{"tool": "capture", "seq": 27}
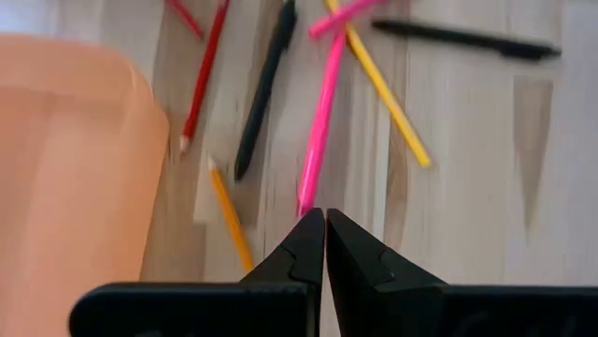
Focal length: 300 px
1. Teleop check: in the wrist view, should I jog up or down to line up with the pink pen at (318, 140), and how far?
0.2cm up.
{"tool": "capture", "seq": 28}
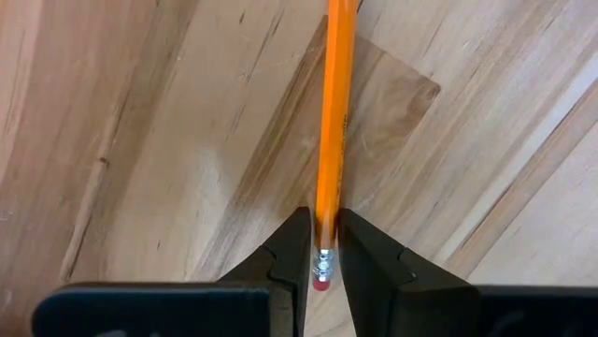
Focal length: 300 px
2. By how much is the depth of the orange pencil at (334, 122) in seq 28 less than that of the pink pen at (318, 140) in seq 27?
12.0cm.
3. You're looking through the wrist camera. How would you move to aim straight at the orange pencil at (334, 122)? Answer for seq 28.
0.0cm right, 3.8cm up.
